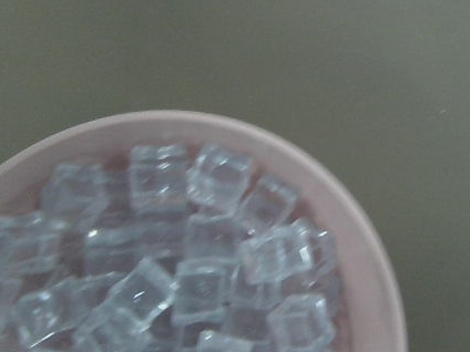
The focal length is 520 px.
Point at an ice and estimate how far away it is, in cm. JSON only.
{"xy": [300, 324], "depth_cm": 23.5}
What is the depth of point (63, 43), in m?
0.310
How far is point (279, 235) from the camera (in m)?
0.226
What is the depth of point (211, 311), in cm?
23.2
